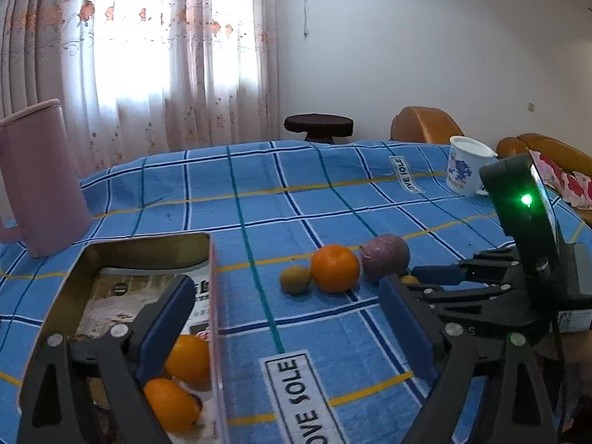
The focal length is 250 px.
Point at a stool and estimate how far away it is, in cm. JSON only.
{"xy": [317, 126], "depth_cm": 200.2}
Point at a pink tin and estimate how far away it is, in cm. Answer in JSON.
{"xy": [210, 256], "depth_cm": 20.2}
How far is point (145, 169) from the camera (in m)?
0.392
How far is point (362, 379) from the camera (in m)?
0.146
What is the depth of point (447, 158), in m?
0.482
